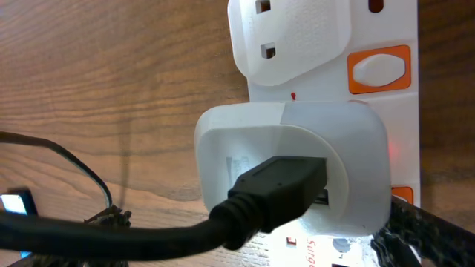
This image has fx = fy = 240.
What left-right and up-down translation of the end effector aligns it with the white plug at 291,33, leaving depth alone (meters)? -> 0.022 right, then 0.067 up
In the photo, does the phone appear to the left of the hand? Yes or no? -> yes
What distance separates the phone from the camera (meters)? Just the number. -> 0.307
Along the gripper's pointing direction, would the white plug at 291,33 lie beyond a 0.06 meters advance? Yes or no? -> no
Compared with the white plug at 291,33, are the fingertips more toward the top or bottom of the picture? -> bottom
